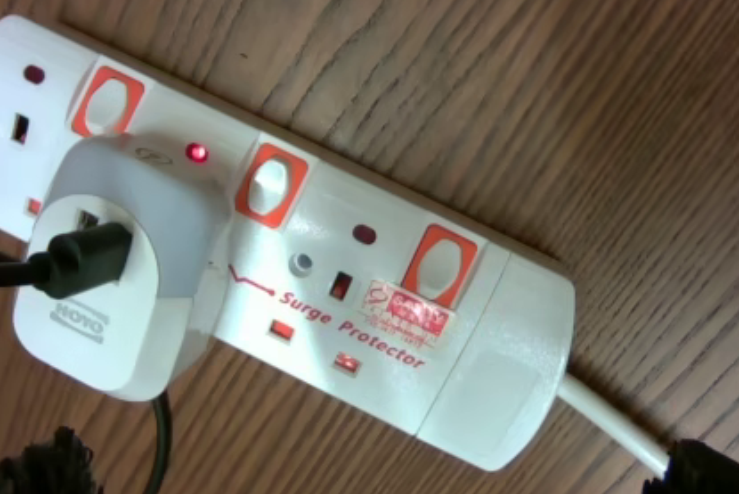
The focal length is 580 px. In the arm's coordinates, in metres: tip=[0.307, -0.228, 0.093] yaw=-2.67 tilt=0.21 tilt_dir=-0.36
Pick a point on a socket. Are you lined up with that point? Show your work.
Socket: pixel (358, 277)
Going straight down, the gripper lands at: (424, 305)
Gap right in the image ≈ -0.020 m
Gap up in the image ≈ 0.008 m
Image right, in the arm's axes = (cos(yaw), sin(yaw)) = (cos(-2.67), sin(-2.67)) = (-0.891, -0.454)
Image up, in the arm's axes = (-sin(yaw), cos(yaw)) = (0.454, -0.891)
Move = gap right * image right + gap up * image up = -0.020 * (-0.891, -0.454) + 0.008 * (0.454, -0.891) = (0.021, 0.002) m
Goal = tip + move = (0.307, -0.228) + (0.021, 0.002) = (0.328, -0.226) m
Distance to move = sqrt(0.021^2 + 0.002^2) = 0.021 m
Lined up (within 0.02 m)? 0.021 >= 0.02, so no
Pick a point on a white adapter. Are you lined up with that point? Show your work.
White adapter: pixel (116, 286)
Going straight down, the gripper lands at: (424, 305)
Gap right in the image ≈ -0.075 m
Gap up in the image ≈ 0.013 m
Image right, in the arm's axes = (cos(yaw), sin(yaw)) = (cos(-2.67), sin(-2.67)) = (-0.891, -0.454)
Image up, in the arm's axes = (-sin(yaw), cos(yaw)) = (0.454, -0.891)
Move = gap right * image right + gap up * image up = -0.075 * (-0.891, -0.454) + 0.013 * (0.454, -0.891) = (0.073, 0.022) m
Goal = tip + move = (0.307, -0.228) + (0.073, 0.022) = (0.380, -0.206) m
Distance to move = sqrt(0.073^2 + 0.022^2) = 0.076 m
Lined up (within 0.02 m)? 0.076 >= 0.02, so no
